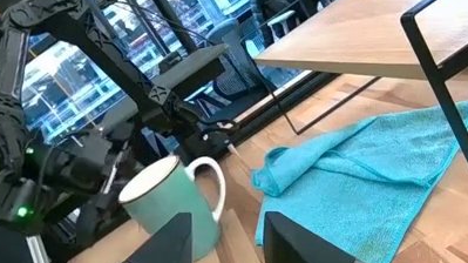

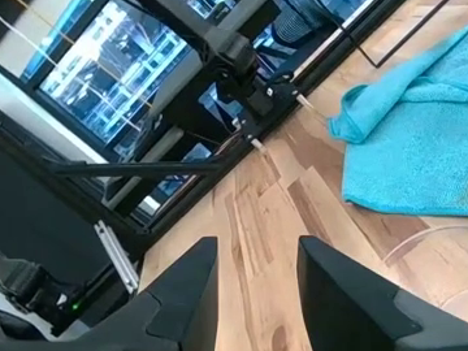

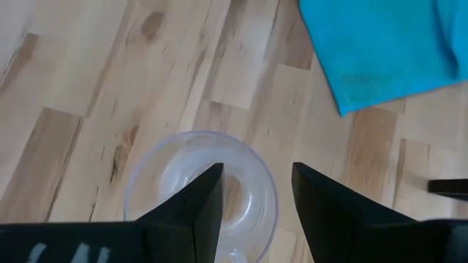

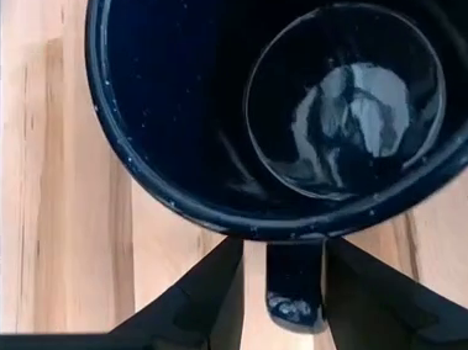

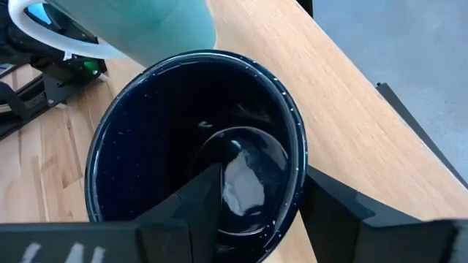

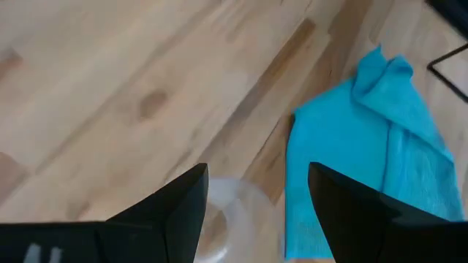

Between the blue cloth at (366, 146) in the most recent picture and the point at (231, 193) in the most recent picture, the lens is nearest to the point at (231, 193) in the most recent picture.
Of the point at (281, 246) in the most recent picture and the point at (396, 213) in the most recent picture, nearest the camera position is the point at (396, 213) in the most recent picture.
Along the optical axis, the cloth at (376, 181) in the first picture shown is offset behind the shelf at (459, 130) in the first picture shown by 174 mm.
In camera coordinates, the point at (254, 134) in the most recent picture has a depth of 247 mm.
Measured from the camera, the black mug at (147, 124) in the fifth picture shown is 123 mm away.
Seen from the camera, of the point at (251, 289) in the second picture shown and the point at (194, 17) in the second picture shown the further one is the point at (194, 17) in the second picture shown.
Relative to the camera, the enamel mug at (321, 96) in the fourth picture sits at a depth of 151 mm.
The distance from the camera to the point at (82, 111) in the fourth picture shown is 228 mm.
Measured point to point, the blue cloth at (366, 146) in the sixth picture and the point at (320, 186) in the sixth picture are 228 mm apart.
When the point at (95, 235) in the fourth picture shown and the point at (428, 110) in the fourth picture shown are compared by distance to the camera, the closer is the point at (428, 110) in the fourth picture shown.
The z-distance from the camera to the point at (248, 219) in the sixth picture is 223 mm.
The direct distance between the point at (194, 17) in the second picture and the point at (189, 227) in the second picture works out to 359 mm.
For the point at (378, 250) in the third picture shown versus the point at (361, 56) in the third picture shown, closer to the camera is the point at (378, 250) in the third picture shown.
